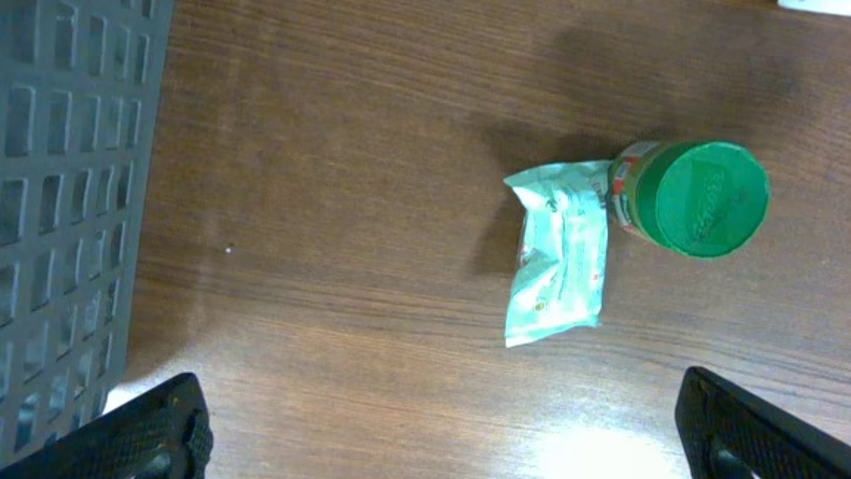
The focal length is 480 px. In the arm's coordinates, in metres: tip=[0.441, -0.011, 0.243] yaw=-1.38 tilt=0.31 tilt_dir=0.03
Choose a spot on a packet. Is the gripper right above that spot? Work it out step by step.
Packet: at (559, 189)
Spot straight below the gripper: (427, 222)
Error right in the image ≈ 0.082 m
Error up in the image ≈ 0.027 m
Image right, in the arm's axes = (cos(yaw), sin(yaw)) = (cos(-1.38), sin(-1.38)) = (0.190, -0.982)
Image up, in the arm's axes = (-sin(yaw), cos(yaw)) = (0.982, 0.190)
Move = error right × image right + error up × image up = 0.082 × (0.190, -0.982) + 0.027 × (0.982, 0.190) = (0.042, -0.075) m
Target = tip + move = (0.441, -0.011) + (0.042, -0.075) = (0.483, -0.086) m
Length of the move = √(0.042² + (-0.075)²) = 0.086 m
Lined up (within 0.02 m)? 0.086 ≥ 0.02, so no
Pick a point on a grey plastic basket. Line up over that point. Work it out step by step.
Grey plastic basket: at (68, 15)
Spot straight below the gripper: (427, 222)
Error right in the image ≈ -0.162 m
Error up in the image ≈ 0.109 m
Image right, in the arm's axes = (cos(yaw), sin(yaw)) = (cos(-1.38), sin(-1.38)) = (0.190, -0.982)
Image up, in the arm's axes = (-sin(yaw), cos(yaw)) = (0.982, 0.190)
Move = error right × image right + error up × image up = -0.162 × (0.190, -0.982) + 0.109 × (0.982, 0.190) = (0.076, 0.180) m
Target = tip + move = (0.441, -0.011) + (0.076, 0.180) = (0.517, 0.169) m
Length of the move = √(0.076² + 0.180²) = 0.195 m
Already lined up (within 0.02 m)? 0.195 ≥ 0.02, so no
